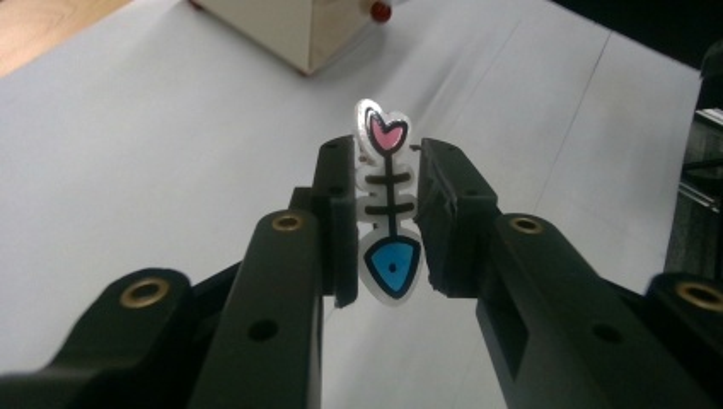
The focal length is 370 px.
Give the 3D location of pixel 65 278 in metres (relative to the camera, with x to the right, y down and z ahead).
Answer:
(-0.179, 0.045, 0.222)

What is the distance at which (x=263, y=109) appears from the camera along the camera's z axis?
29.9 centimetres

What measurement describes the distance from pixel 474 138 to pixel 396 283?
0.790ft

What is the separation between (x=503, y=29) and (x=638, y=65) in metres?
0.15

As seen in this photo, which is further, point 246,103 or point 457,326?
point 246,103

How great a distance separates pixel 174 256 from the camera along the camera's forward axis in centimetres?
23.8

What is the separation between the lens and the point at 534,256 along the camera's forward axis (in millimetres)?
70

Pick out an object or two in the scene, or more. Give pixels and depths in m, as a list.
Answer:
- small flat fishbone sticker (387, 208): 0.110 m

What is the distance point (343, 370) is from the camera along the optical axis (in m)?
0.22

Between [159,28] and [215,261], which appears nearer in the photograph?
[215,261]

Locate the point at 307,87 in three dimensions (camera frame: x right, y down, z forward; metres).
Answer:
(-0.046, -0.100, 0.315)

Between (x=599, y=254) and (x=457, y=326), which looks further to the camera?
(x=599, y=254)

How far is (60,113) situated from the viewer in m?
0.27

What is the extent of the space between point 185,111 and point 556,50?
1.212 ft

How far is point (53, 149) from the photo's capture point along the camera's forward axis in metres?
0.26

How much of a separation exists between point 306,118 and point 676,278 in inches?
10.58

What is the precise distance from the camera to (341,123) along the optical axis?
11.95 inches

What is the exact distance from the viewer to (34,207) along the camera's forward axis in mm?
238
